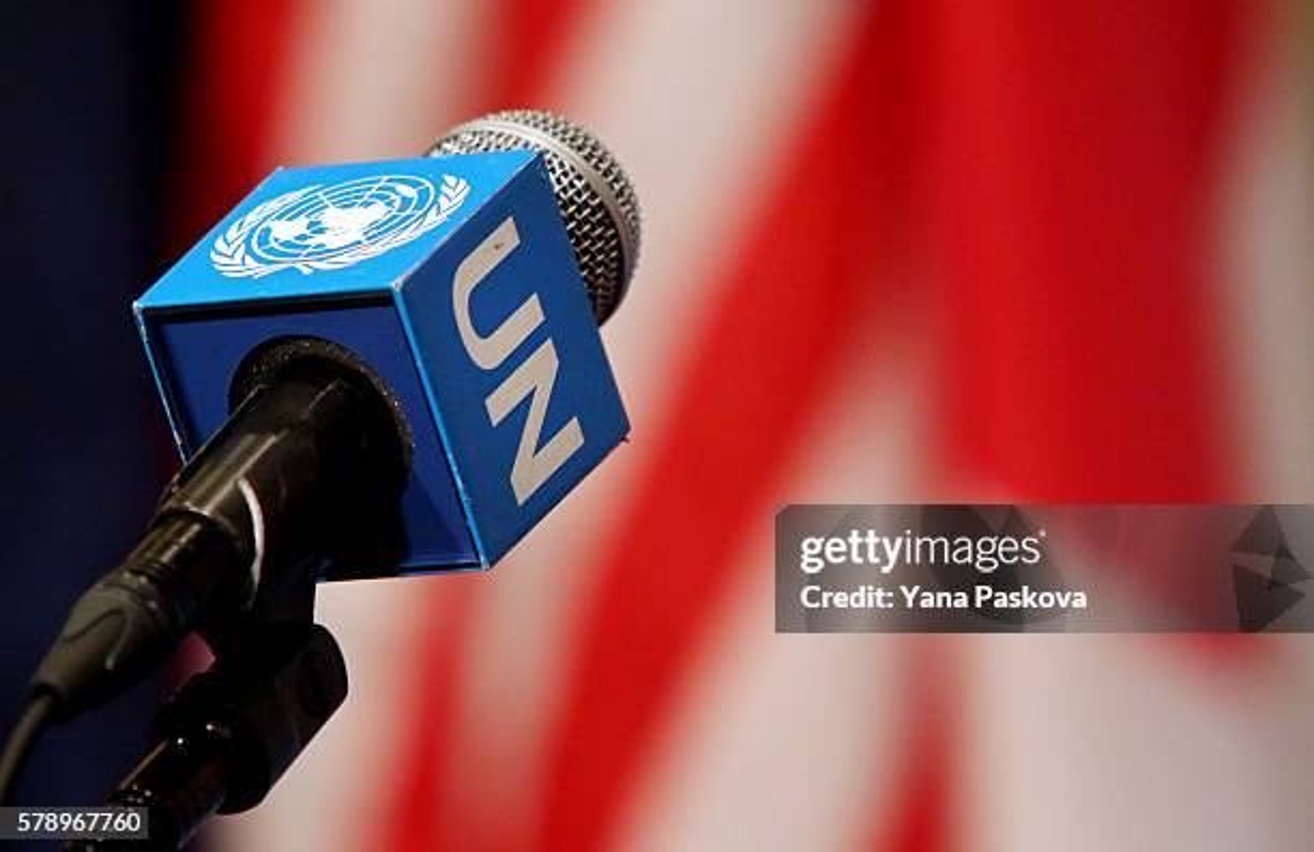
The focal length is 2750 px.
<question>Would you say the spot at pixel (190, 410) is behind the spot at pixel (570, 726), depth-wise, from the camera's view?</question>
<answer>Nope.</answer>
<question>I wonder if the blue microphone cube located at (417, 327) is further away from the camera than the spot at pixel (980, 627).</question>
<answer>Nope.</answer>
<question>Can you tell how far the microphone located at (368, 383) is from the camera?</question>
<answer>51.2 centimeters.</answer>
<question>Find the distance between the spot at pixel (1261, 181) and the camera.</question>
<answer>76.0 centimeters.</answer>
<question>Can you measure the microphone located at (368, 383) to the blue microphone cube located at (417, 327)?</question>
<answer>1.5 centimeters.</answer>
